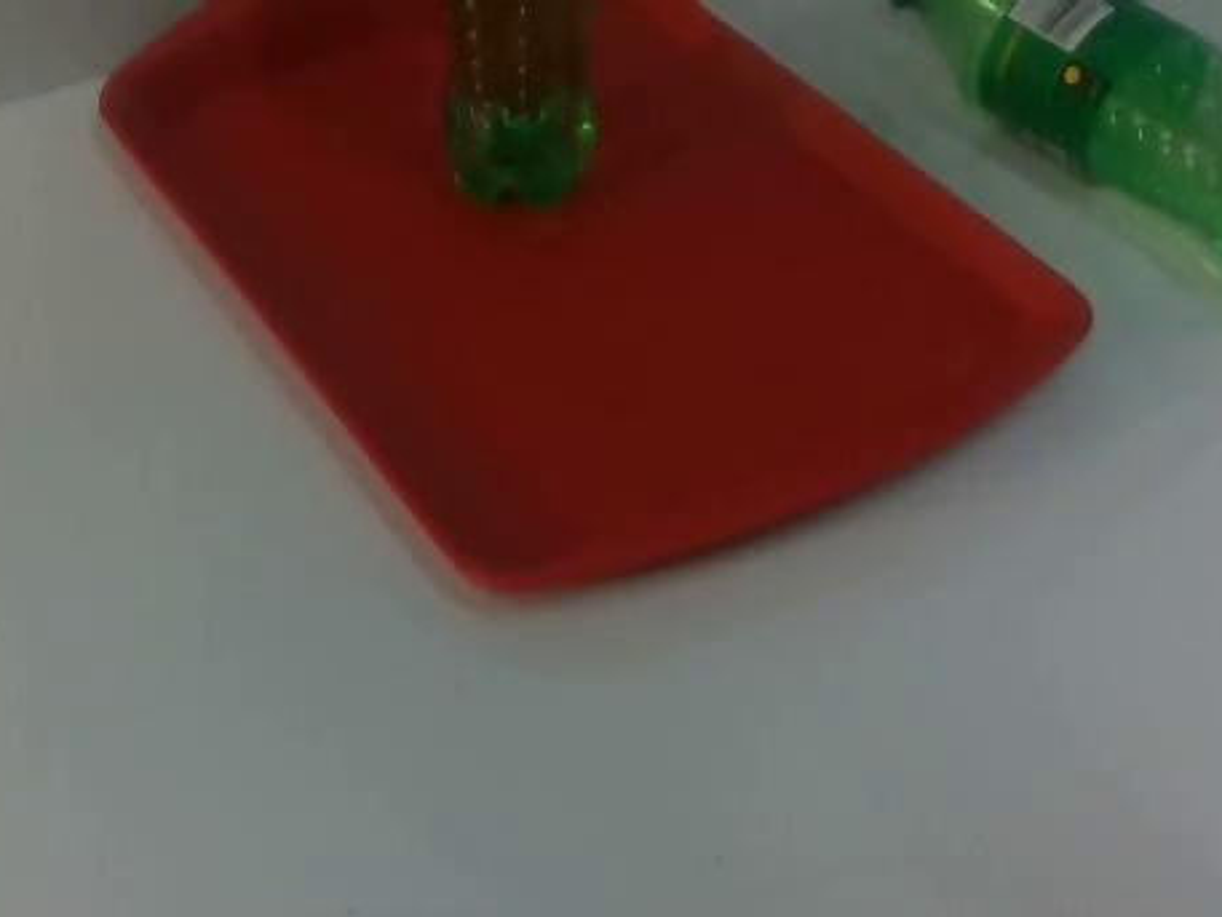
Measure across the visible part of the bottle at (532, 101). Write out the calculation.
Actual size ≈ 5.6 cm
Edges: (447, 101), (592, 101)
Apparent size = 592 - 447 = 145 px
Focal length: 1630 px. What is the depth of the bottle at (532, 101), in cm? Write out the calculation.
Distance from the camera = focal length · actual size / apparent size = 1630 · 5.6 / 145 = 63.0 cm
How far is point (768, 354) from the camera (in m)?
0.592
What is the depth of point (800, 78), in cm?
68.1
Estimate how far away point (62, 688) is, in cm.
50.9
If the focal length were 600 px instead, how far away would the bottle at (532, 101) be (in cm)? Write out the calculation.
Distance from the camera = focal length · actual size / apparent size = 600 · 5.6 / 145 = 23.2 cm
